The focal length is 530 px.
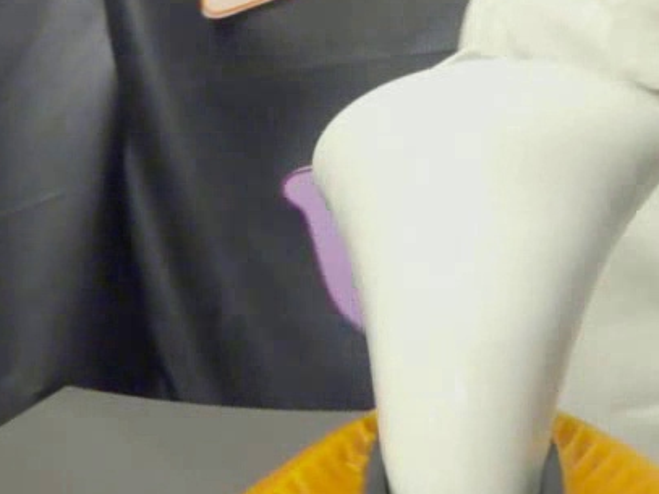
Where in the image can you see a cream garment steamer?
(480, 303)

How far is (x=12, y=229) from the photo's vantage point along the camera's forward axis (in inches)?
23.55

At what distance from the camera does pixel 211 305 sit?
2.344 ft

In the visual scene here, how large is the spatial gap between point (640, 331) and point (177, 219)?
58.4 cm

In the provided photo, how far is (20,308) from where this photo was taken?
600mm

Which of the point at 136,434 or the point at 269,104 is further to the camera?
the point at 269,104

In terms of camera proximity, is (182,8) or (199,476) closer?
(199,476)

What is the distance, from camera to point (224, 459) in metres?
0.392

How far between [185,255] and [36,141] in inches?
10.55

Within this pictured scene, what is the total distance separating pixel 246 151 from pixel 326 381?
35.7 centimetres

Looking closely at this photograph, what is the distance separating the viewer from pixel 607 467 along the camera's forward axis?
0.314 feet

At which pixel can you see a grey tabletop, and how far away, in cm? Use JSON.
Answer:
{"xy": [117, 473], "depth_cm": 37.9}

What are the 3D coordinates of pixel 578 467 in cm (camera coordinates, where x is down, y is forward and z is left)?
(5.8, 9.9, -5.1)

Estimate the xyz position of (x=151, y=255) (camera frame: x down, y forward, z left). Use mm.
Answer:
(17, 694, 243)

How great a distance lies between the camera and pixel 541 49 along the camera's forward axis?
0.245 metres

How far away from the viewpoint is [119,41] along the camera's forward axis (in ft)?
2.116

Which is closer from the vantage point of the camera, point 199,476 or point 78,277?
point 199,476

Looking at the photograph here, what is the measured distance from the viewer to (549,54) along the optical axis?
0.243 meters

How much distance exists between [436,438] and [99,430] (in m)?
0.461
